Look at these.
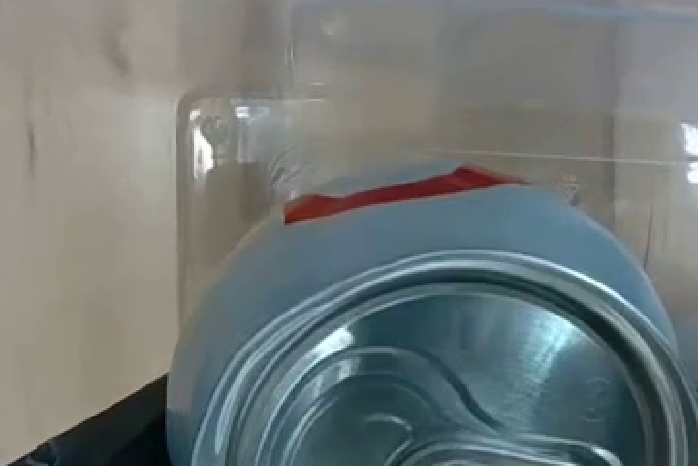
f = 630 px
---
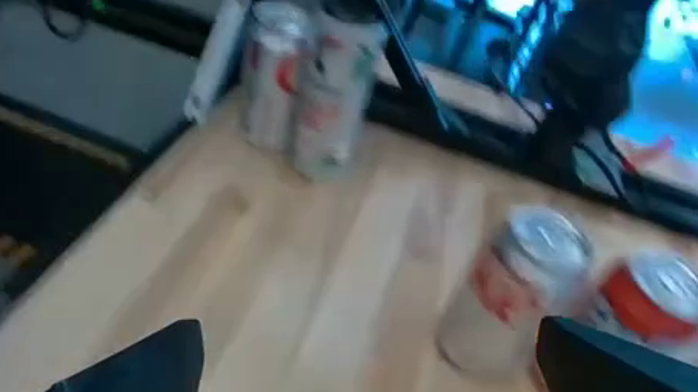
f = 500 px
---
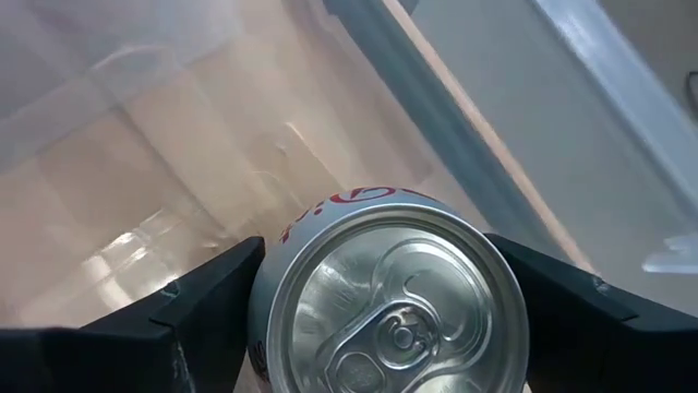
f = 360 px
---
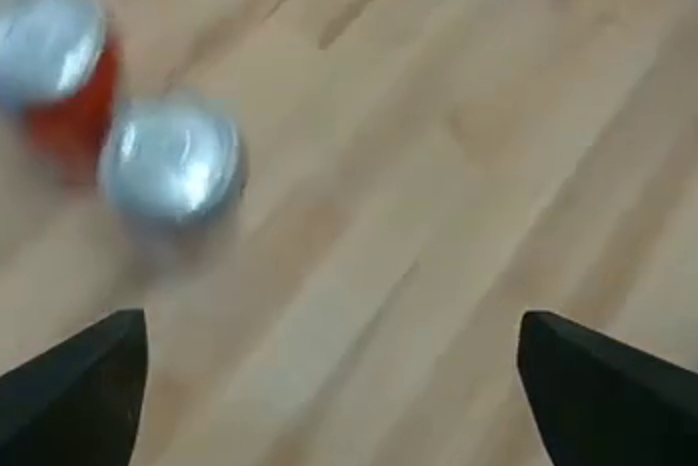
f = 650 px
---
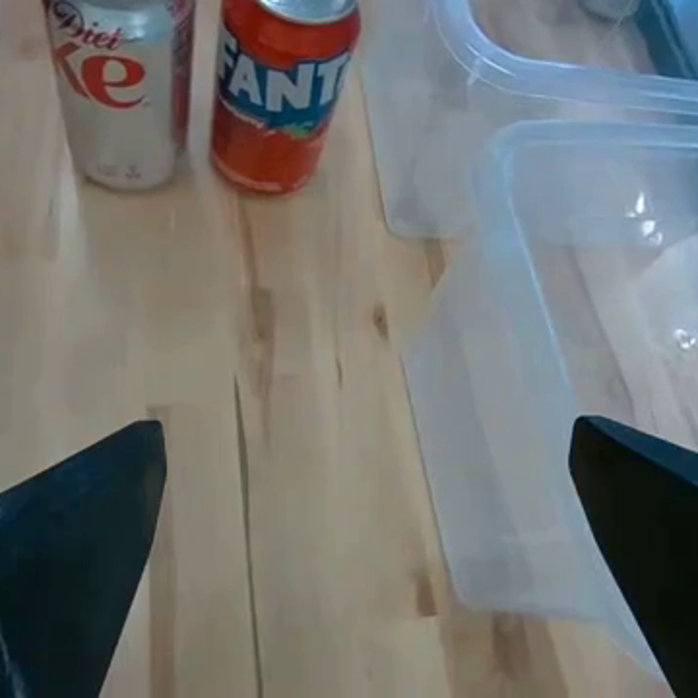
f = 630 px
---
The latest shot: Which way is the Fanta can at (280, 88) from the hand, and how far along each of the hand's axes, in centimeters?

left by 3.1, up by 6.5 and forward by 21.9

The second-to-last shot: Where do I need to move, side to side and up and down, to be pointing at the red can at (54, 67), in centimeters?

left by 10.5 and up by 2.5

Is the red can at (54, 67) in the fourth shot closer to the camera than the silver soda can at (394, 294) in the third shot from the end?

no

